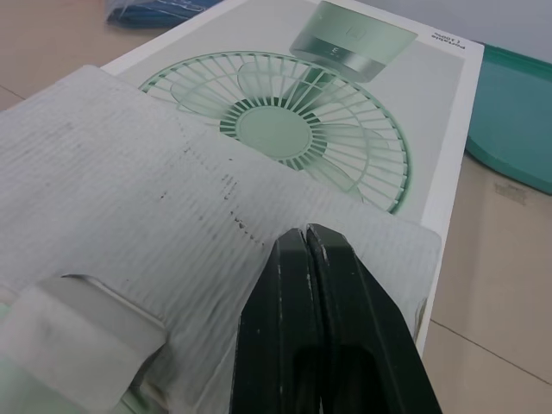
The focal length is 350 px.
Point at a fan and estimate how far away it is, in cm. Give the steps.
Location: (290, 108)
Edges: (186, 59), (408, 165)
Size in pixels = √((408 - 186)² + (165 - 59)²) = 246 px
Actual size ≈ 10.8 cm
Distance from the camera = focal length · actual size / size in pixels = 350 · 10.8 / 246 = 15.4 cm
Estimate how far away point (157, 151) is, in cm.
12.1
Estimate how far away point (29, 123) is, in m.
0.118
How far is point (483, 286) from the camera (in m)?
0.217
